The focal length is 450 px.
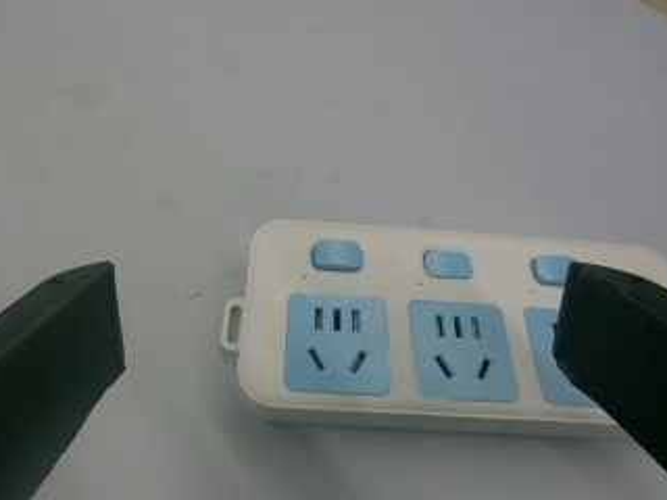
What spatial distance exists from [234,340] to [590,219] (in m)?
0.182

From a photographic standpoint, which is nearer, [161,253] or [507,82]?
[161,253]

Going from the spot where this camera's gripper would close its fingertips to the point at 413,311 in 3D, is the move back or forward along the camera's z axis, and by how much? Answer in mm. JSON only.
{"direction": "forward", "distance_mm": 48}

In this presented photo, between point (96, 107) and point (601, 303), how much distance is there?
9.56 inches

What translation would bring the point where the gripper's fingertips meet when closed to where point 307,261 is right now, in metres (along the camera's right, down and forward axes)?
(-0.010, -0.002, 0.054)

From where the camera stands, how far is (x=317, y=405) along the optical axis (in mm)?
141

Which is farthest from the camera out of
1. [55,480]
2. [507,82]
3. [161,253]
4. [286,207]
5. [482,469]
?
[507,82]

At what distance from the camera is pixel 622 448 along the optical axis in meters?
0.176

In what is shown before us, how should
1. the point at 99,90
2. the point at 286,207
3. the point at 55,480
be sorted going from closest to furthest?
1. the point at 55,480
2. the point at 286,207
3. the point at 99,90

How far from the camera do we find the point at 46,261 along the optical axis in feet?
0.598

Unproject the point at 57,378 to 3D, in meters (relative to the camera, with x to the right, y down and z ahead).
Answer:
(-0.044, 0.020, 0.068)

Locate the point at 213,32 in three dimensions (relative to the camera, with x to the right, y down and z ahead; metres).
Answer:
(-0.075, -0.135, 0.275)

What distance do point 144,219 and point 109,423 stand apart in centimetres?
8.8

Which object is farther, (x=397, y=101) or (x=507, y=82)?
(x=507, y=82)

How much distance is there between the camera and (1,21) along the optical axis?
0.256 m

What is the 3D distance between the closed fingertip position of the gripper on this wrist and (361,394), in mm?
51

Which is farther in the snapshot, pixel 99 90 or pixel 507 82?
pixel 507 82

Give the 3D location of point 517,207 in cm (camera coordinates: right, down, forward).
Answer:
(9.0, -2.1, 23.2)

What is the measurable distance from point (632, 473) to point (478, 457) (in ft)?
0.186

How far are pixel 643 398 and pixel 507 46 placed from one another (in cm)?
28.0

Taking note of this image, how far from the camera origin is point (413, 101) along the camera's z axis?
0.263 m

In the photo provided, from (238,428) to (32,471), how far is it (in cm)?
10.3

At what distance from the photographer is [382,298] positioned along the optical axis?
0.532 feet

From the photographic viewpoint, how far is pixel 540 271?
17.5 cm

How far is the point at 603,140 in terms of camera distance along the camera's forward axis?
26.6 centimetres

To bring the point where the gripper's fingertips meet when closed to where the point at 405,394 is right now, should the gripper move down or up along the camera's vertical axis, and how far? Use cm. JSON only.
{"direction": "down", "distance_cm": 4.0}

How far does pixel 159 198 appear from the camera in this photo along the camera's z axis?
0.676 ft
